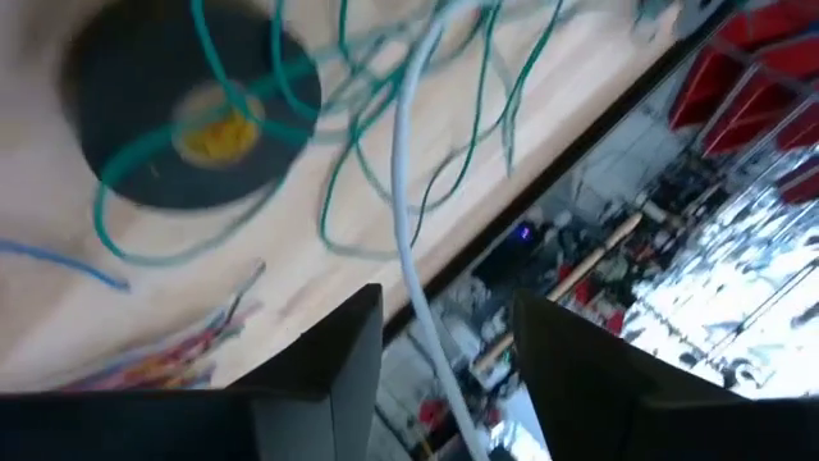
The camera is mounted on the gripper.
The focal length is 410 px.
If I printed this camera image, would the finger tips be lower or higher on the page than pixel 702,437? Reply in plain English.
In the camera image, the finger tips appear higher than pixel 702,437.

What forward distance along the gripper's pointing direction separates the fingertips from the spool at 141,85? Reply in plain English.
Along the tool axis, the spool at 141,85 sits beyond the tool tip by 2.0 centimetres.

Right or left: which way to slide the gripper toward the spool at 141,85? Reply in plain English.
The side of the gripper that the spool at 141,85 is on is the left.

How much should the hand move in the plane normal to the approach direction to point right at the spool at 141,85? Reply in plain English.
To center the spool at 141,85 on the tool axis, the gripper moves 8.3 centimetres to the left and 5.4 centimetres up.

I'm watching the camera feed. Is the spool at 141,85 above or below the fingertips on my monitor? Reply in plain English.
In the picture, the spool at 141,85 is above the fingertips.

